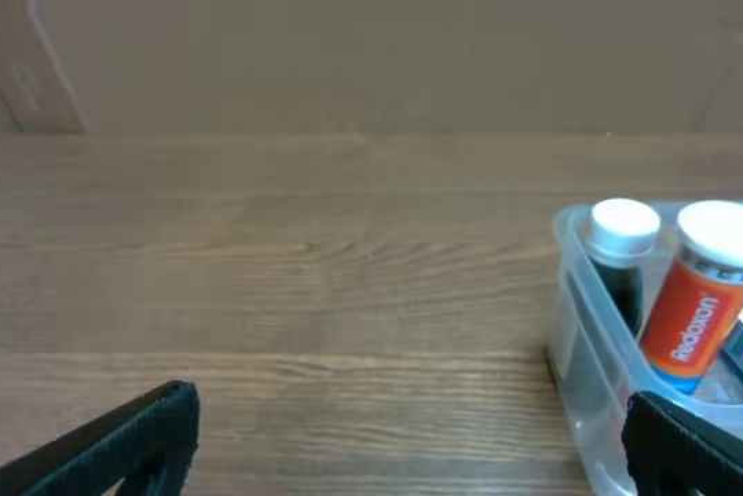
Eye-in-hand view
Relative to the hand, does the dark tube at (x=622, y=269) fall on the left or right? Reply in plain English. It's right for the dark tube at (x=622, y=269).
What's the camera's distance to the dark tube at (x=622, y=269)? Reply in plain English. Maybe 20 centimetres.
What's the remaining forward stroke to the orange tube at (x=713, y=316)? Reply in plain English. That'd be 6 centimetres.
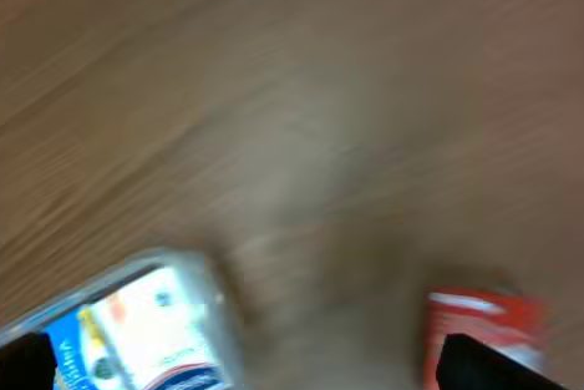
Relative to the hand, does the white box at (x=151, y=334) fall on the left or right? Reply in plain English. It's left for the white box at (x=151, y=334).
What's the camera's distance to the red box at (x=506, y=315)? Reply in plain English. Maybe 29 centimetres.
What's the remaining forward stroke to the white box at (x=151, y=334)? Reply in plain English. That'd be 18 centimetres.
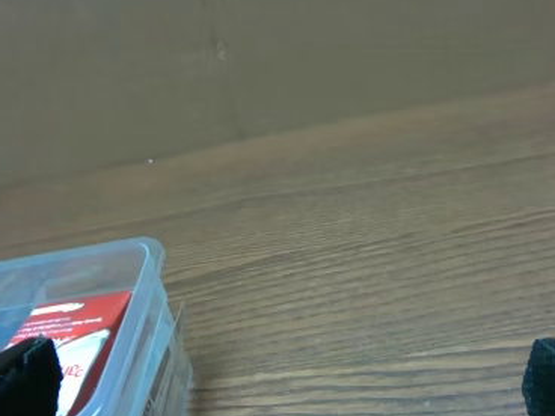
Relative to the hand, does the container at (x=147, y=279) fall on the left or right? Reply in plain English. It's left for the container at (x=147, y=279).
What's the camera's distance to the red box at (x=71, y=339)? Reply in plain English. Maybe 27 centimetres.
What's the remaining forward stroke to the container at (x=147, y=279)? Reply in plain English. That'd be 15 centimetres.
